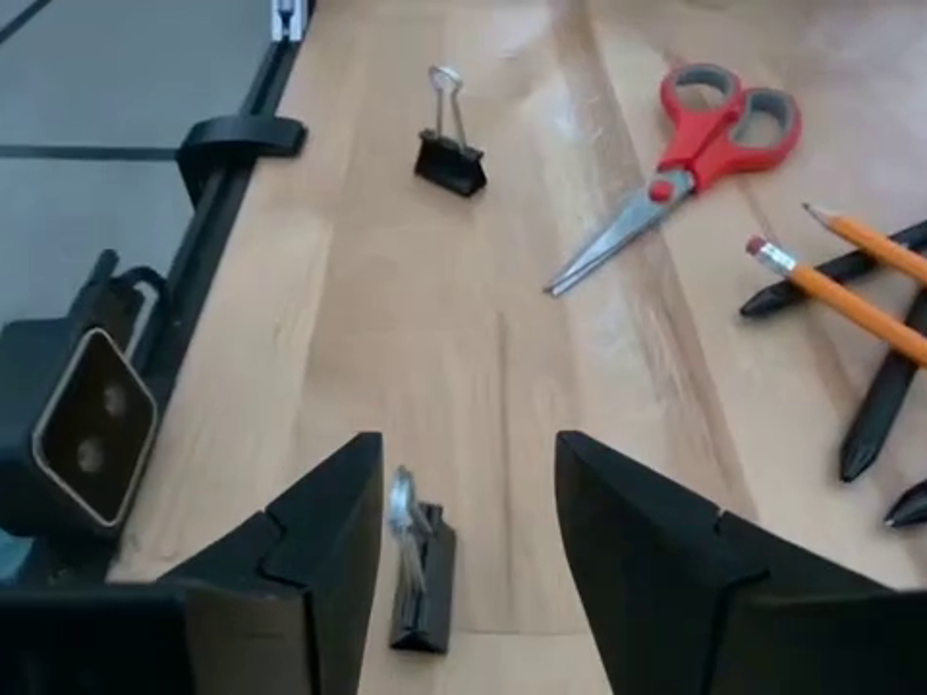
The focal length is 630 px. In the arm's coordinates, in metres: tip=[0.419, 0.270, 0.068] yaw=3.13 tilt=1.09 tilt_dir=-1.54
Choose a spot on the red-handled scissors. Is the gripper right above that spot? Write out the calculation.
Red-handled scissors: pixel (709, 153)
Spot straight below the gripper: (466, 609)
Offset right in the image ≈ 0.124 m
Offset up in the image ≈ 0.199 m
Image right, in the arm's axes = (cos(yaw), sin(yaw)) = (cos(3.13), sin(3.13)) = (-1.000, 0.012)
Image up, in the arm's axes = (-sin(yaw), cos(yaw)) = (-0.012, -1.000)
Move = offset right * image right + offset up * image up = 0.124 * (-1.000, 0.012) + 0.199 * (-0.012, -1.000) = (-0.126, -0.198) m
Target = tip + move = (0.419, 0.270) + (-0.126, -0.198) = (0.293, 0.072) m
Distance to move = sqrt((-0.126)^2 + (-0.198)^2) = 0.235 m
Lined up (within 0.02 m)? 0.235 >= 0.02, so no
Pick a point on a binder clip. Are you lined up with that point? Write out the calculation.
Binder clip: pixel (423, 533)
Spot straight below the gripper: (466, 609)
Offset right in the image ≈ -0.010 m
Offset up in the image ≈ 0.015 m
Image right, in the arm's axes = (cos(yaw), sin(yaw)) = (cos(3.13), sin(3.13)) = (-1.000, 0.012)
Image up, in the arm's axes = (-sin(yaw), cos(yaw)) = (-0.012, -1.000)
Move = offset right * image right + offset up * image up = -0.010 * (-1.000, 0.012) + 0.015 * (-0.012, -1.000) = (0.010, -0.015) m
Target = tip + move = (0.419, 0.270) + (0.010, -0.015) = (0.429, 0.255) m
Distance to move = sqrt(0.010^2 + (-0.015)^2) = 0.018 m
Lined up (within 0.02 m)? 0.018 < 0.02, so yes
